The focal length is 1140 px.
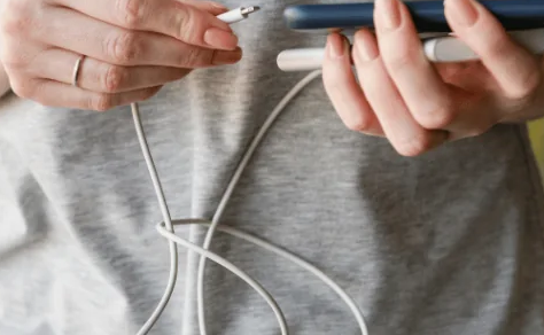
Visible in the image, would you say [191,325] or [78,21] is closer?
[78,21]

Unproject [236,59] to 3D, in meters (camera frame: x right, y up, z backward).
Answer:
(-0.02, 0.06, -0.62)

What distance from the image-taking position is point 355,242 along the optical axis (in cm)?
71

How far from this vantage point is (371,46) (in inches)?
22.3

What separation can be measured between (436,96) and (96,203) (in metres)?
0.25

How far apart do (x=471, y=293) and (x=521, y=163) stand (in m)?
0.10

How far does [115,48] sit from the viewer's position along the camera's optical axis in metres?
0.58

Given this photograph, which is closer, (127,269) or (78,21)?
(78,21)

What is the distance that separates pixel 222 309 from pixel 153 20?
0.22 metres

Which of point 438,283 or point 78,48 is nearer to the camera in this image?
point 78,48

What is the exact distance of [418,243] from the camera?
0.73 meters

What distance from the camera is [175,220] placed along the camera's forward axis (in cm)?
69

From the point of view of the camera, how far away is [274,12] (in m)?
0.68

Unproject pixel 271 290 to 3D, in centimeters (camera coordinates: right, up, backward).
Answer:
(0, -8, -72)

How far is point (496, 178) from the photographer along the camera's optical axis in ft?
2.48

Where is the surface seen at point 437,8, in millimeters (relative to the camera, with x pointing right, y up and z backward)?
(80, 77, -547)

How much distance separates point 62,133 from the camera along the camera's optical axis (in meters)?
0.70

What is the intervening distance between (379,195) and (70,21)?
0.24 m

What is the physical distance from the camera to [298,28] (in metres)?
0.58

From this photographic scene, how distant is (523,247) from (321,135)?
17 centimetres

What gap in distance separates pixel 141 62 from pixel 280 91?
13 cm
